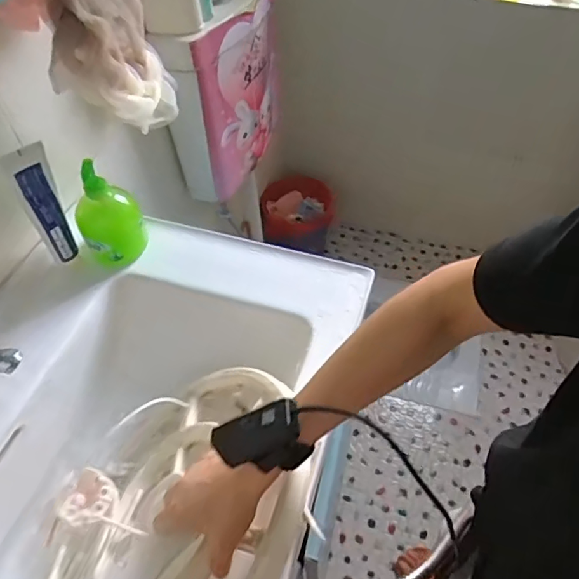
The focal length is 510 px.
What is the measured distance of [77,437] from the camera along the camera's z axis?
0.705m

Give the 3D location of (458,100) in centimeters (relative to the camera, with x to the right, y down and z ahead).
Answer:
(48.0, -54.0, 135.9)

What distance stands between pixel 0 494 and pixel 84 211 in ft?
1.132

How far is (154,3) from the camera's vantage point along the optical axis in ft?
2.564

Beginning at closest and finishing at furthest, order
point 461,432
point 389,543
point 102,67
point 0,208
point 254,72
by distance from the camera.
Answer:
point 102,67, point 0,208, point 254,72, point 389,543, point 461,432

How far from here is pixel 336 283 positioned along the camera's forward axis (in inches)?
28.45

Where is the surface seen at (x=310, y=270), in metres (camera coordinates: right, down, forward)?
(0.031, -0.031, 0.733)

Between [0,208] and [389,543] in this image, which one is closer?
[0,208]

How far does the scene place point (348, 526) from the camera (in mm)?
1291

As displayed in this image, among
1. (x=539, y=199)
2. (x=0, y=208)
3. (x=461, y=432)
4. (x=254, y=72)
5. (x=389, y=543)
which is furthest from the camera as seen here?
(x=539, y=199)

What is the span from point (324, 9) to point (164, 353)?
3.299 ft

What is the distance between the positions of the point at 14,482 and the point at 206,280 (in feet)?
1.058

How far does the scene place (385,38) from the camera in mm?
1317

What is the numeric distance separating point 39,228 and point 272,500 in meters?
0.439

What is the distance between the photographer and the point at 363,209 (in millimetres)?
1729

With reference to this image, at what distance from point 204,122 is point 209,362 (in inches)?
18.31

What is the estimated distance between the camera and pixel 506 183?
5.440 ft

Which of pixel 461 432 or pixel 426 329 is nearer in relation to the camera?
pixel 426 329

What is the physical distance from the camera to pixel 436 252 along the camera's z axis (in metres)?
1.716

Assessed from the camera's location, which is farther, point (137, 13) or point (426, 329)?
point (137, 13)

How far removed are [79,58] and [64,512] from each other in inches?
19.45

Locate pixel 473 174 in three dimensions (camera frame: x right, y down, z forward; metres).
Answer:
(0.627, -0.393, 1.648)

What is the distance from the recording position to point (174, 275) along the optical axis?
73.1 cm
